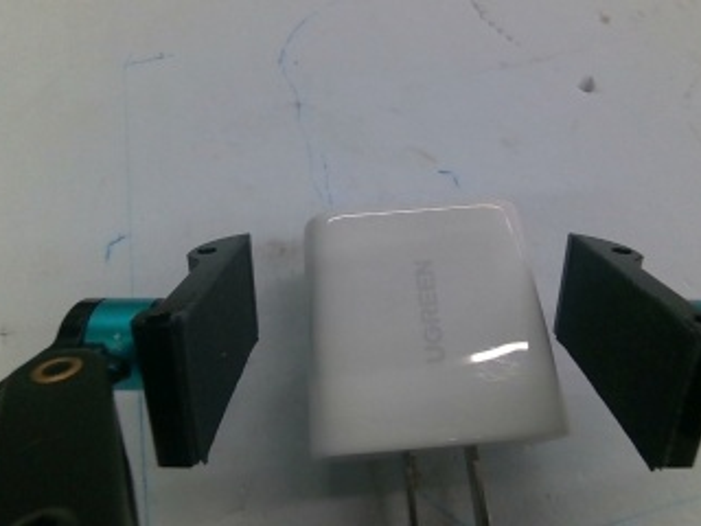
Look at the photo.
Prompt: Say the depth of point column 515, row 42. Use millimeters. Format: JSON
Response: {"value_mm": 160}

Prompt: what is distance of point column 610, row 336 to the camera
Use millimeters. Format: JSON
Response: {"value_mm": 81}

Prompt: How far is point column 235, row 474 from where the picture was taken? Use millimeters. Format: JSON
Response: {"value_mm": 107}

